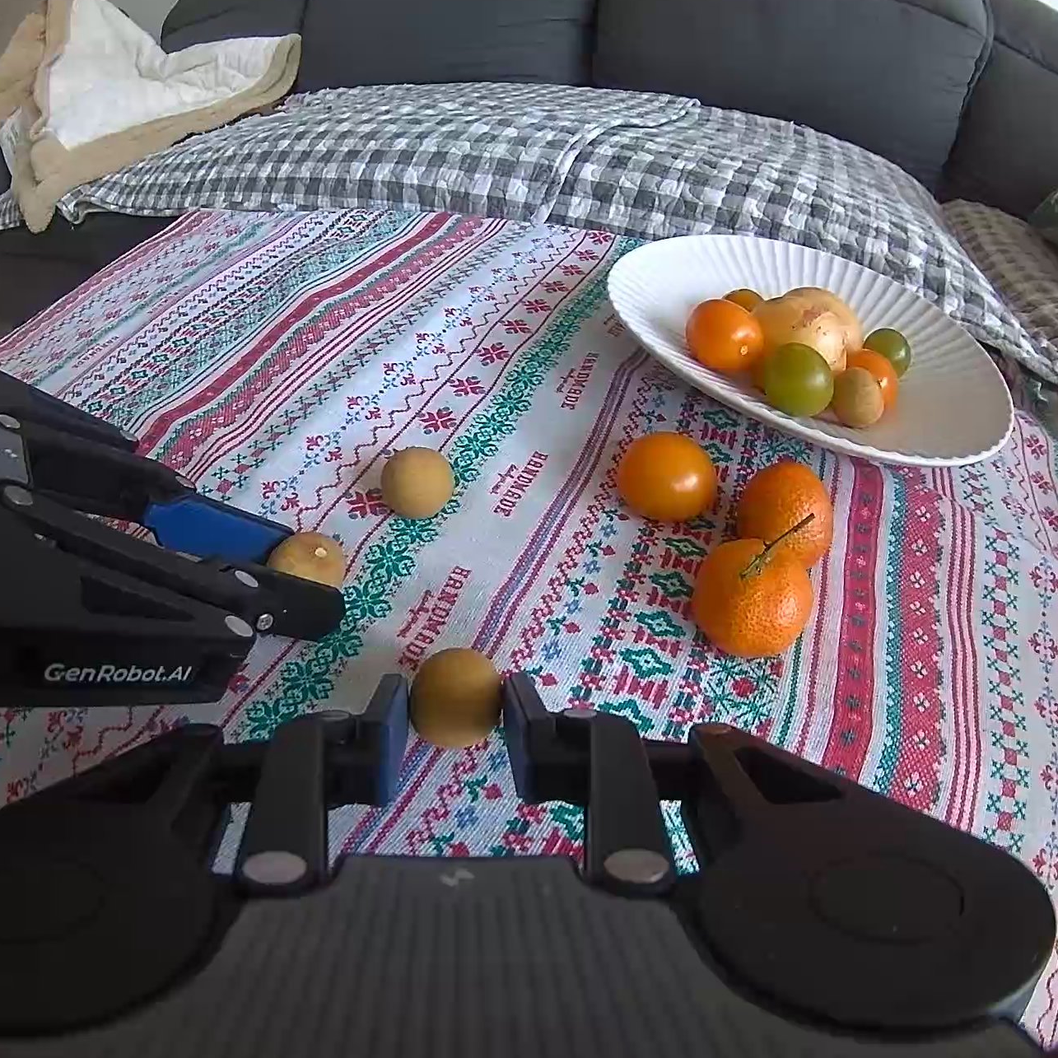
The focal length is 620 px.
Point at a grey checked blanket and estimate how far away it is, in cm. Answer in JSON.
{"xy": [634, 164], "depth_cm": 37.7}
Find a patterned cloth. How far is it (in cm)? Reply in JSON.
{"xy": [268, 353], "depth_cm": 31.2}
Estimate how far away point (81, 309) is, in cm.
41.9
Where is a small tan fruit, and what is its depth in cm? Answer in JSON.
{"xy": [309, 554], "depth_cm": 18.9}
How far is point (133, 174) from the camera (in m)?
0.641
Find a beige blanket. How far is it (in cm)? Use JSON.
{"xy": [95, 97], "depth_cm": 78.4}
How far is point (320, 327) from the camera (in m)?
0.319
